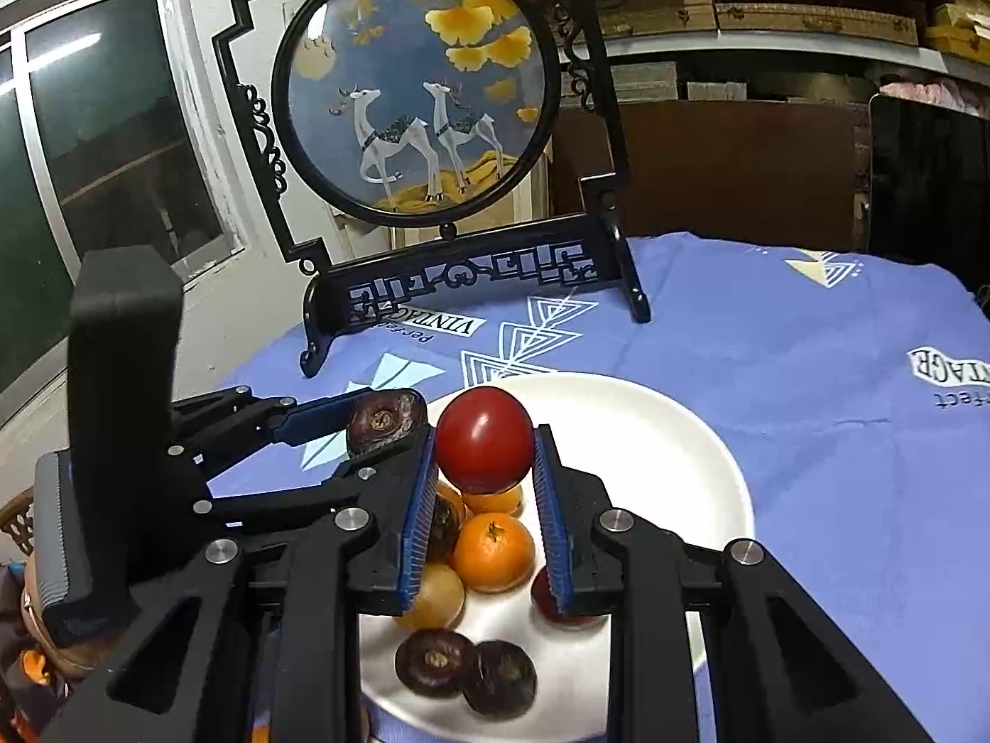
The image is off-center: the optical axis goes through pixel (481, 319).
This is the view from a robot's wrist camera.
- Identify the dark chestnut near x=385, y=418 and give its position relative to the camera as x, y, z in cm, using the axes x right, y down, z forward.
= (-4.5, 4.2, 19.2)
